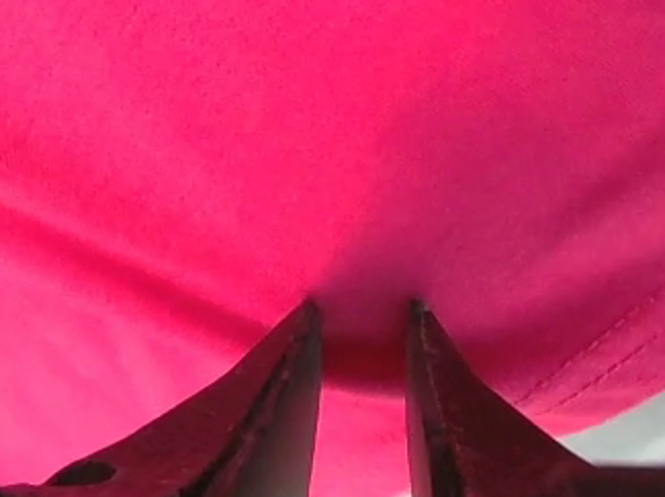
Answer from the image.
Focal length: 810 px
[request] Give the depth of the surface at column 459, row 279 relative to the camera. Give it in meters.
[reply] Approximately 0.140 m.
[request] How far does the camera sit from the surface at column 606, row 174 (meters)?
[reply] Approximately 0.119 m.
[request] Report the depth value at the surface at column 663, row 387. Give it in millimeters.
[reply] Approximately 154 mm.
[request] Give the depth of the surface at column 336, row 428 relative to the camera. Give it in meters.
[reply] Approximately 0.178 m.
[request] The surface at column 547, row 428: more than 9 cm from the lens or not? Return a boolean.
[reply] True
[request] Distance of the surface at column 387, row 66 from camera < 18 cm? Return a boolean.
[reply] True
